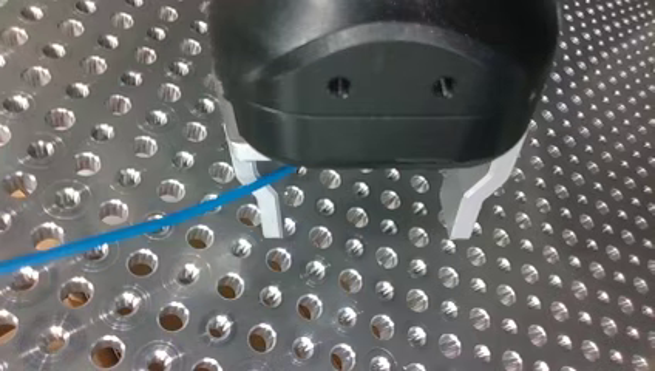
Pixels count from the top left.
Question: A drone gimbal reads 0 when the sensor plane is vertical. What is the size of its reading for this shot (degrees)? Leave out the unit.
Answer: 51

